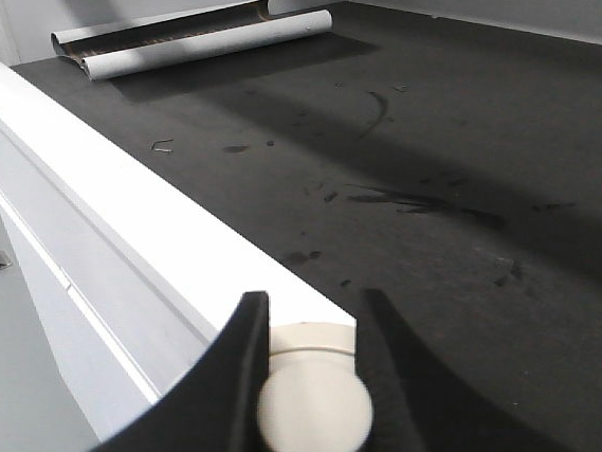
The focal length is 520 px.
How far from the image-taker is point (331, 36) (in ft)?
3.009

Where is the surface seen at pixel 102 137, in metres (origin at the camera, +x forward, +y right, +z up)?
(0.524, -0.198, 0.089)

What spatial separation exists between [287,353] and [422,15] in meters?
1.067

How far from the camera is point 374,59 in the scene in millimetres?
794

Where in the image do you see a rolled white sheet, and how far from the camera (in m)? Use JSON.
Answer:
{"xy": [194, 39], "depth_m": 0.783}

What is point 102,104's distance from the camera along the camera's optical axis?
66.1 centimetres

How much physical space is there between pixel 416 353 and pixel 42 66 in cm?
87.3

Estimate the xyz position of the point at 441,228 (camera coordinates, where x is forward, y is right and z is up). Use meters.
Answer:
(0.406, 0.109, -0.002)

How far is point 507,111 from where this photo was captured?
1.974 feet

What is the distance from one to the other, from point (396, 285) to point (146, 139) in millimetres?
341

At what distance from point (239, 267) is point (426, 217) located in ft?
0.543

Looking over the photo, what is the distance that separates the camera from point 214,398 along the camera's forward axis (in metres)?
0.080

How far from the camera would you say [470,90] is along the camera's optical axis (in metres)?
0.666

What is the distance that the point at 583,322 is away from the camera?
1.045ft

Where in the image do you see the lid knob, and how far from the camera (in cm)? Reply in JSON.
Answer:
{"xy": [315, 413], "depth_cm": 9.3}

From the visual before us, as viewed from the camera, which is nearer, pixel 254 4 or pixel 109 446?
pixel 109 446

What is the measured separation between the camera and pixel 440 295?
34.2cm

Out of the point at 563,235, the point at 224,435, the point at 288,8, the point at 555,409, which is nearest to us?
the point at 224,435

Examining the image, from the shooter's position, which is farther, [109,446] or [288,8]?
[288,8]
